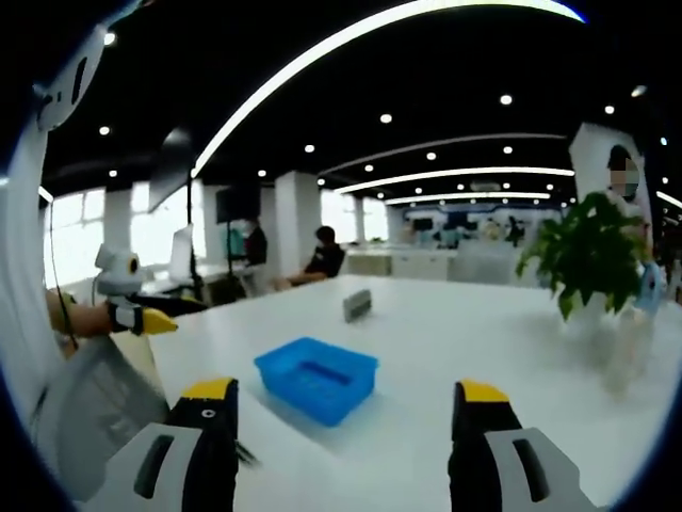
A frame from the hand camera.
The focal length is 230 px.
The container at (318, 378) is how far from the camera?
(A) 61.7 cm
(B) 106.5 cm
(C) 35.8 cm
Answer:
C
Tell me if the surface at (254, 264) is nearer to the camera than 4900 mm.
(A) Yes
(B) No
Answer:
A
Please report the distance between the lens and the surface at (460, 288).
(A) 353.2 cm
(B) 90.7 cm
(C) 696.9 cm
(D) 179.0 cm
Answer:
B
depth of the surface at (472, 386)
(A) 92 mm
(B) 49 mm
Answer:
A
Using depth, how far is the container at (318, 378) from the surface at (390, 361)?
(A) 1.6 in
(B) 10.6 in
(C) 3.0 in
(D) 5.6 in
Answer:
D
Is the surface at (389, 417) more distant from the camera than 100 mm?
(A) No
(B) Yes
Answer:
B
